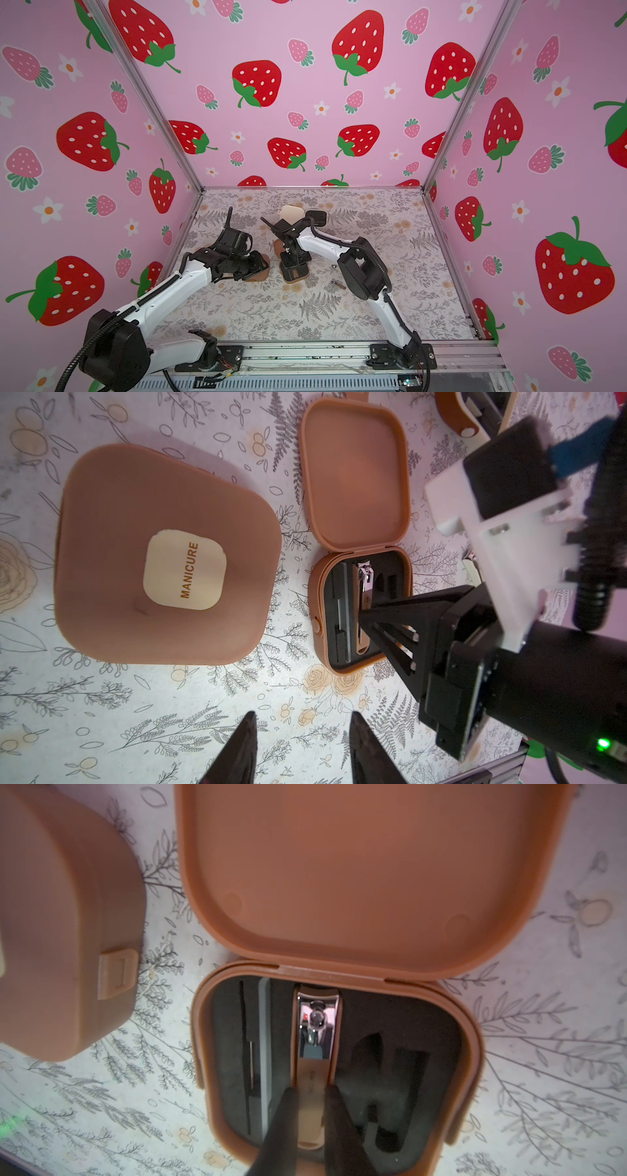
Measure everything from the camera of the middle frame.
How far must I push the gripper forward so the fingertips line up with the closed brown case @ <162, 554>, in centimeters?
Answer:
5.1 cm
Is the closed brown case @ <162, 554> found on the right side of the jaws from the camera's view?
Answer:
No
